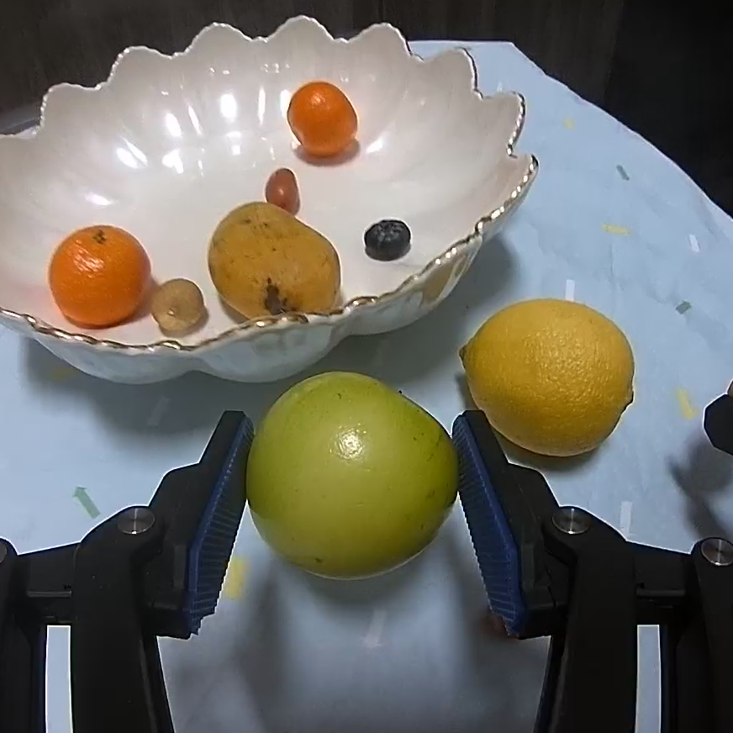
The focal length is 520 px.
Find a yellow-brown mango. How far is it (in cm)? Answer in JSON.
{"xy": [272, 267], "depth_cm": 19.5}
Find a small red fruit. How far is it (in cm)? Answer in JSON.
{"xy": [282, 187], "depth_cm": 26.6}
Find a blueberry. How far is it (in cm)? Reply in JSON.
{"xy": [385, 239], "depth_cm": 24.1}
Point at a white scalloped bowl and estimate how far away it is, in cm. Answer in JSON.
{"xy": [107, 345], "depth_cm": 13.8}
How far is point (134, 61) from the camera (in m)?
0.306
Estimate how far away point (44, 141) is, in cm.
26.1
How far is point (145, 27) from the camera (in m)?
0.546
